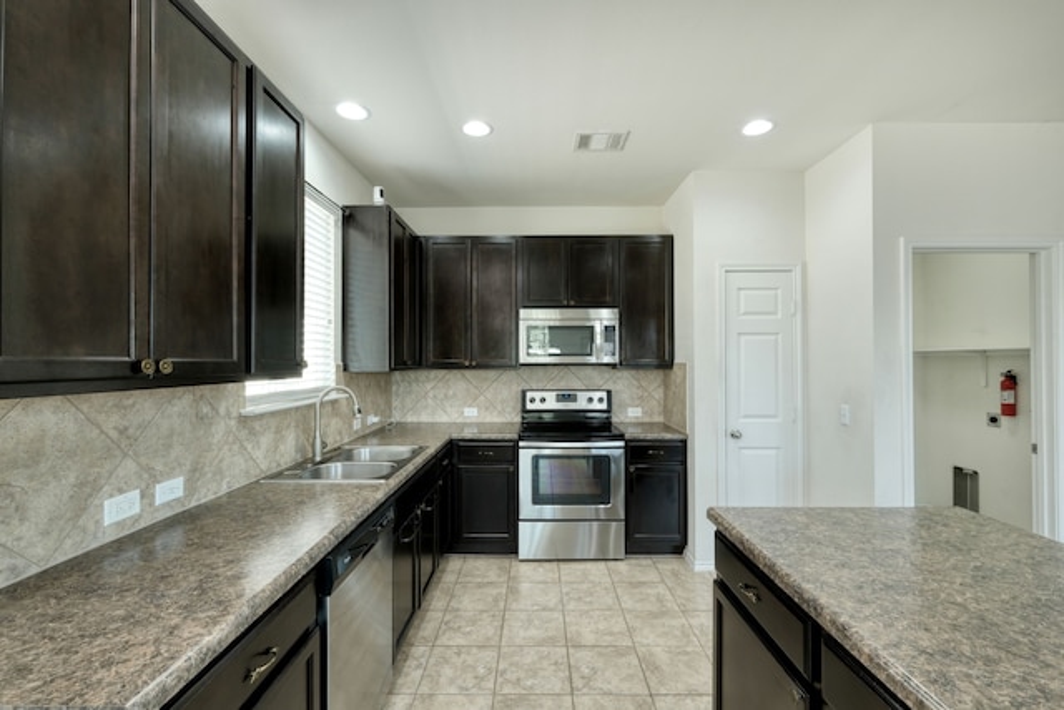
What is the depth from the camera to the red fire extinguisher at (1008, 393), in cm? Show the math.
Edges: (1008, 369), (1008, 417)
Physical size across the line of sight: about 33.8 cm
Apparent size = 417 - 369 = 48 px
Focal length: about 460 px
Distance from the camera = focal length * physical size / apparent size = 460 * 33.8 / 48 = 323.9 cm
